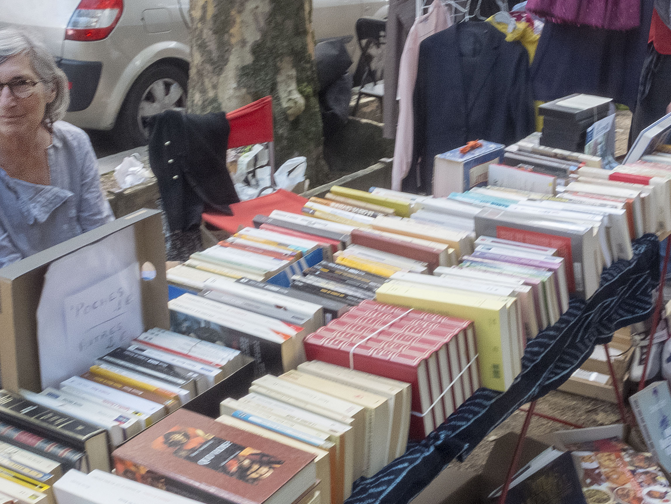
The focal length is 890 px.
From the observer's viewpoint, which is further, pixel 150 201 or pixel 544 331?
pixel 150 201

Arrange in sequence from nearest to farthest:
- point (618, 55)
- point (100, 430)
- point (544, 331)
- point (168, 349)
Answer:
point (100, 430) < point (168, 349) < point (544, 331) < point (618, 55)

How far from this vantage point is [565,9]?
14.3ft

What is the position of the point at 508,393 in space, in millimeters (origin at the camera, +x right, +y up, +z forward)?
(407, -332, 2073)

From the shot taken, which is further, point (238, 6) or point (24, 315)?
point (238, 6)

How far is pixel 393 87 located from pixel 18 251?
2.43m

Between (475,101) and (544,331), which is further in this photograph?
(475,101)

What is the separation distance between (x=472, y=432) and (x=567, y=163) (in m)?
1.46

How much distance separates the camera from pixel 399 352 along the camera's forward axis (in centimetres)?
178

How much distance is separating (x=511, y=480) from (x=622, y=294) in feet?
2.28

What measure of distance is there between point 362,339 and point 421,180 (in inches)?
120

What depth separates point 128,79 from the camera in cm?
626

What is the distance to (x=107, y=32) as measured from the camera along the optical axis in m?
6.07

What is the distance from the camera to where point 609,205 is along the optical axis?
2.64 metres

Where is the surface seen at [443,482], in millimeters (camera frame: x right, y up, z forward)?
(326, -694, 2670)

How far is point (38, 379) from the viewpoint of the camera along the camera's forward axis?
1.72 meters

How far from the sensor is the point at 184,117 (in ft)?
12.4

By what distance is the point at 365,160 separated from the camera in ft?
19.7

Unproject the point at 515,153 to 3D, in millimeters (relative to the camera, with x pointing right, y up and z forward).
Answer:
(648, 354, 3182)

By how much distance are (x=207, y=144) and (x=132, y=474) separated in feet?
8.19

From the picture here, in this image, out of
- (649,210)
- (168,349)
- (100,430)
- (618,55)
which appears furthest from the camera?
(618,55)

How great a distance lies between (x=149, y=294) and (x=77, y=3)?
15.2 feet

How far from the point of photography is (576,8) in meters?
4.34
